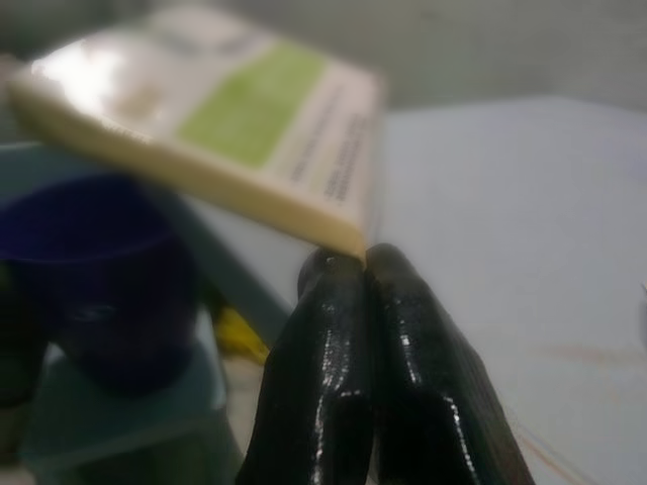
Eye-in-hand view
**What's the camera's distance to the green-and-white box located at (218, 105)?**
111 millimeters.

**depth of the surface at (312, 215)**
93 millimeters.

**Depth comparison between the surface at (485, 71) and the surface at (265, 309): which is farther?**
The surface at (485, 71).

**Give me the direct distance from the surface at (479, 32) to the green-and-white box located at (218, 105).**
924 millimeters.

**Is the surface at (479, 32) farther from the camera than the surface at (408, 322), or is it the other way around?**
The surface at (479, 32).

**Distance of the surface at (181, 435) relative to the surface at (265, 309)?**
717 millimeters.

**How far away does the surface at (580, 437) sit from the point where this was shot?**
139 millimeters.

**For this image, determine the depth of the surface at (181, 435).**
781 millimeters.

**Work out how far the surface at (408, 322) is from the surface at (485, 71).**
951 millimeters.

